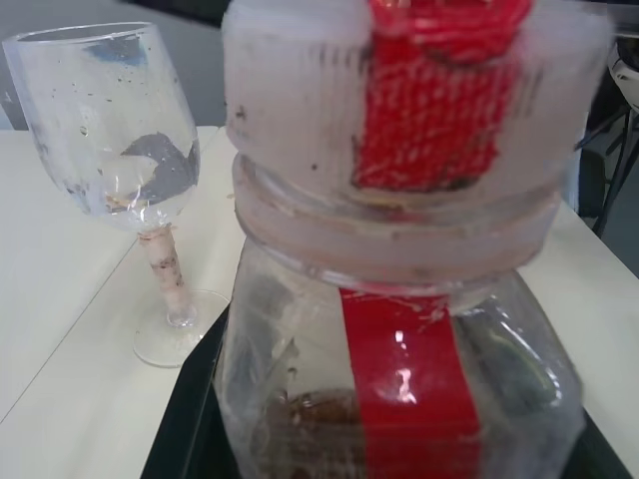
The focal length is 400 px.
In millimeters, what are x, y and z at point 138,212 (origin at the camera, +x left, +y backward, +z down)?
(89, -191, -12)

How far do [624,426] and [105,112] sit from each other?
12.08 inches

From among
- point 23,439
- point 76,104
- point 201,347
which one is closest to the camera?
point 201,347

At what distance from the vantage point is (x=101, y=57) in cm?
15.1

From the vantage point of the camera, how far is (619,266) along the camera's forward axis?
0.32 m

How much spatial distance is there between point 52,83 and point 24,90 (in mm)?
13

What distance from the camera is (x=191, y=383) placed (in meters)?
0.07

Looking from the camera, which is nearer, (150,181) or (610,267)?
(150,181)

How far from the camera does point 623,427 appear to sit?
0.22m

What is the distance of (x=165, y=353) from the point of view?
0.27m

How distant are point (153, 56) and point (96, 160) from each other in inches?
2.01

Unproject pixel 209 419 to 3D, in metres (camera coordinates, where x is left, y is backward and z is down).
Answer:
(0.017, -0.060, 0.028)

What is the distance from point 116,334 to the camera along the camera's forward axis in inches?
11.62

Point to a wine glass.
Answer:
[129,170]

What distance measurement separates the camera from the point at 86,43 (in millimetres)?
146

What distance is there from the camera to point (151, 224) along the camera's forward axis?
200 mm

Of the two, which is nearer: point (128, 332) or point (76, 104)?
point (76, 104)

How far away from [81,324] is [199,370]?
0.962 feet
